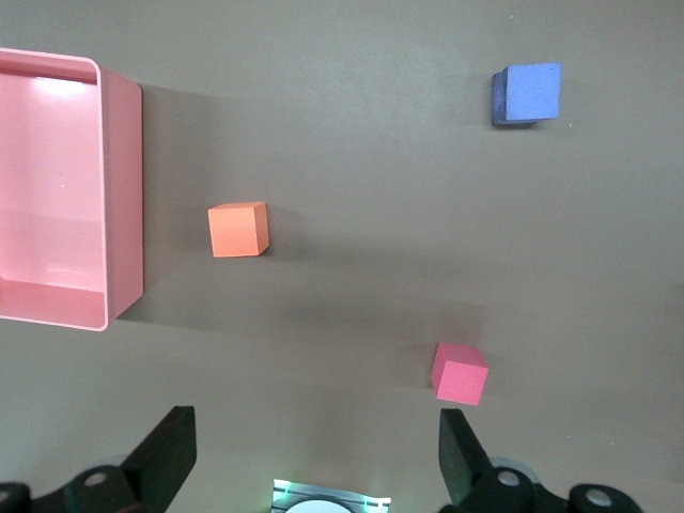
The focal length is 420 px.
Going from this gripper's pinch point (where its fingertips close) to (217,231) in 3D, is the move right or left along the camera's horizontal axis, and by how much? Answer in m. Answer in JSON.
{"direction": "left", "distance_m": 0.151}

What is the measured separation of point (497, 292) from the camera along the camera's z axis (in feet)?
1.91

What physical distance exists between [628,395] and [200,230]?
67.3 centimetres

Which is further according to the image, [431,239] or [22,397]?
[22,397]

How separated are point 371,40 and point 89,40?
1.201 feet

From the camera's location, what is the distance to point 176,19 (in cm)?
52.0

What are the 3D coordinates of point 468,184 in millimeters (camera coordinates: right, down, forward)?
(164, -102, 549)

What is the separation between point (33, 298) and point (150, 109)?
0.31 metres

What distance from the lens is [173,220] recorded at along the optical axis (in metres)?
0.59

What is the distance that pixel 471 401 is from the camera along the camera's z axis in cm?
56.2

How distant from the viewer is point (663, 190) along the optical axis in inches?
21.07

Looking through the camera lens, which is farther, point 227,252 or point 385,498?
point 385,498

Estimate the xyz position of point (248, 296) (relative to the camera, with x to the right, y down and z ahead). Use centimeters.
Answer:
(-14.2, 5.2, 60.7)

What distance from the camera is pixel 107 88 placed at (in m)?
0.46

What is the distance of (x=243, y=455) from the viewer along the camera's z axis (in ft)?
2.22

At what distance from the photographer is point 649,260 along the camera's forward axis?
0.56 metres

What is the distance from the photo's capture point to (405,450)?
0.66 metres

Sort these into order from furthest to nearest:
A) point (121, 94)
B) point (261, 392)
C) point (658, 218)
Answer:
point (261, 392) → point (658, 218) → point (121, 94)

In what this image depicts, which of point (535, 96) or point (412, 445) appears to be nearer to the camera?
point (535, 96)

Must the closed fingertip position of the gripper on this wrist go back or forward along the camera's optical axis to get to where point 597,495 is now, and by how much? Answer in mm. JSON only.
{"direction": "back", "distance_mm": 69}

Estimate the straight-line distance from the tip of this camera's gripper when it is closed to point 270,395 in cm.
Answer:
51.5

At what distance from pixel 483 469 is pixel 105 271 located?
20.36 inches

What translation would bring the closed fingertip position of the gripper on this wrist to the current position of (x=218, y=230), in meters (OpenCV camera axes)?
(-0.149, -0.101, 0.357)

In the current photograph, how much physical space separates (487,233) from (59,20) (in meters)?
0.63

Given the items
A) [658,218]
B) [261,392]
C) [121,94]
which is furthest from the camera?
[261,392]

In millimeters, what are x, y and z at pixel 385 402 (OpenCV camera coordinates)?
(61, 217, 636)
